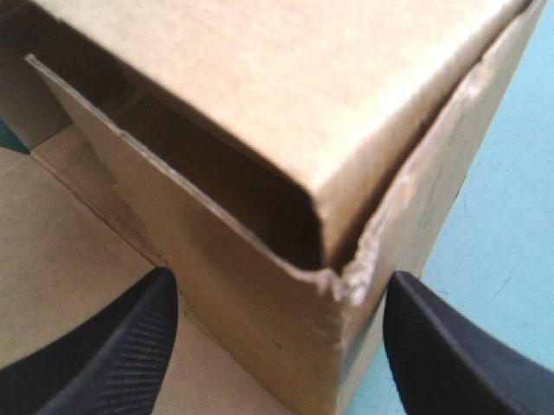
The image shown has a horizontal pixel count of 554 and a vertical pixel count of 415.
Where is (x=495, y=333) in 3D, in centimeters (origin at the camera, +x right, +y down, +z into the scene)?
(11.9, 7.9, 23.3)

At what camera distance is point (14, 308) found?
0.857ft

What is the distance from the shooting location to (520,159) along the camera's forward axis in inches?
11.74

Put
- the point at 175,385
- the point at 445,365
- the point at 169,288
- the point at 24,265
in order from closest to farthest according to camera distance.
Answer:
the point at 445,365, the point at 169,288, the point at 175,385, the point at 24,265

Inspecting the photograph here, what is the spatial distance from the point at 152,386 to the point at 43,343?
7.18 inches

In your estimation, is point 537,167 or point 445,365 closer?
point 445,365

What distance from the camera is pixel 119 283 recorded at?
0.865 feet

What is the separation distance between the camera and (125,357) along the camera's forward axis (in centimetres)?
8.6

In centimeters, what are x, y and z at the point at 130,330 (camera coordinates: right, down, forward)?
(-3.0, 2.9, 8.8)

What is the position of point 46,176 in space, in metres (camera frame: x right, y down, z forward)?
(-0.170, -0.008, 0.321)

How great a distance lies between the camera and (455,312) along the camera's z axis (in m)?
0.096

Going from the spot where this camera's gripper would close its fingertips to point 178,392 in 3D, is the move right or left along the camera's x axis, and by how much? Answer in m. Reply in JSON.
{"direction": "left", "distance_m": 0.052}

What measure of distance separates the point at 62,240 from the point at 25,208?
4.5 centimetres

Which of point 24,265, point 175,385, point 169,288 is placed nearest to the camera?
point 169,288

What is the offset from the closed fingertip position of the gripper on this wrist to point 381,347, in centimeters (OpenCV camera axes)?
(5.6, 5.5, 11.1)

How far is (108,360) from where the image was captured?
0.253ft

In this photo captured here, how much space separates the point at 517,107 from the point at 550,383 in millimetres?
306

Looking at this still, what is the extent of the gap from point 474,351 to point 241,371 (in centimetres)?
17.3

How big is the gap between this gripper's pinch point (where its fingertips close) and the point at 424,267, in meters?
0.159

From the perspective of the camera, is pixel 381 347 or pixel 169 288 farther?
pixel 381 347

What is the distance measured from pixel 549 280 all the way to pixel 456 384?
0.211 metres

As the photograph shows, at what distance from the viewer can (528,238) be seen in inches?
10.39

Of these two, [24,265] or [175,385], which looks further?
[24,265]

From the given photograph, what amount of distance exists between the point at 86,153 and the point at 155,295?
0.260m

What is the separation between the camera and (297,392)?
170mm

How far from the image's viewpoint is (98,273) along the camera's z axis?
26.9cm

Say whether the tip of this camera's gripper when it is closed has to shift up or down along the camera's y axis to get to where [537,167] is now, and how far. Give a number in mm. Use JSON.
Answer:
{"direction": "up", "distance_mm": 46}
